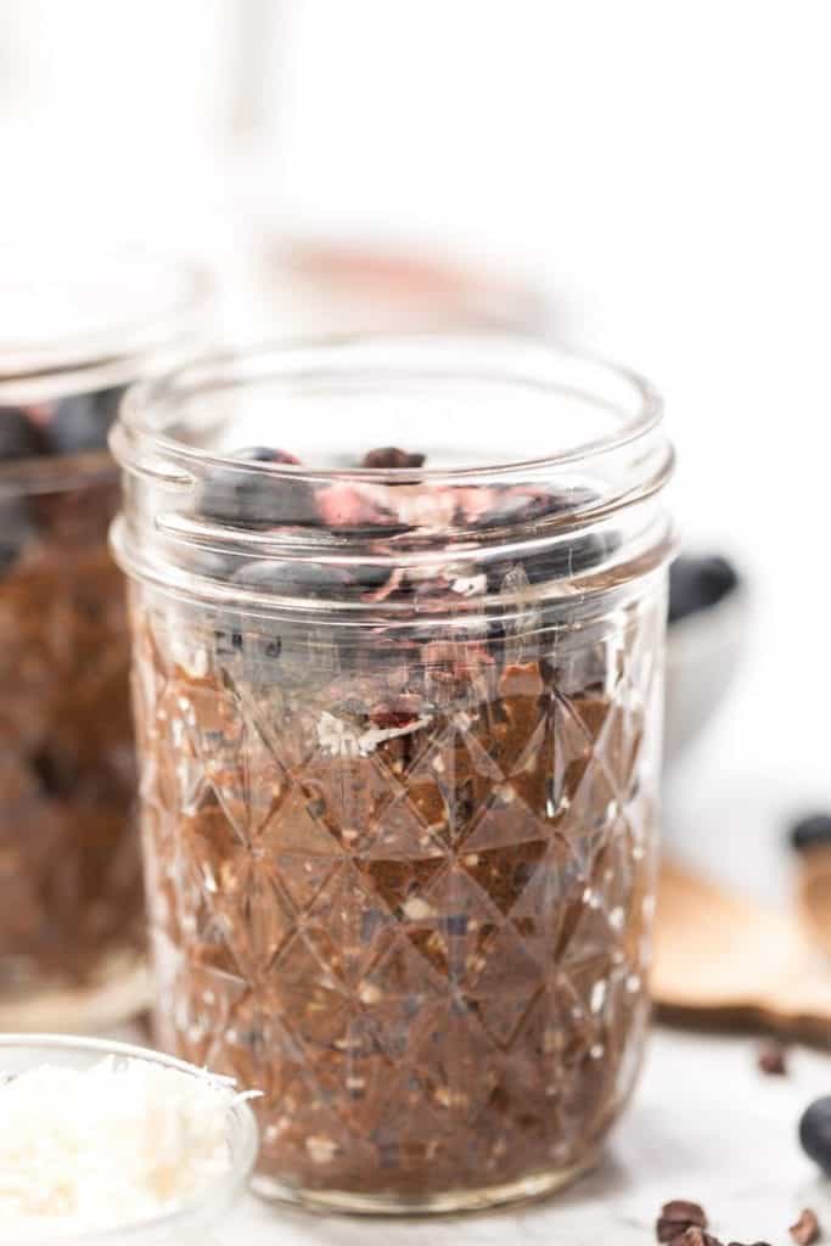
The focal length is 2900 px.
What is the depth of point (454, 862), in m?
0.366
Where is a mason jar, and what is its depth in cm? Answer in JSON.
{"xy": [399, 755], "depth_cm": 36.1}
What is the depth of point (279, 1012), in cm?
37.7
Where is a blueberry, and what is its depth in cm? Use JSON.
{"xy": [257, 494], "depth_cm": 36.4}
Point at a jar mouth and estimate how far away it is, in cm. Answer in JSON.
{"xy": [405, 494], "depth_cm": 36.0}
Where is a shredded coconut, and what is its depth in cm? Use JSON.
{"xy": [358, 740], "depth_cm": 36.0}
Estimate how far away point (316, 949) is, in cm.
37.2
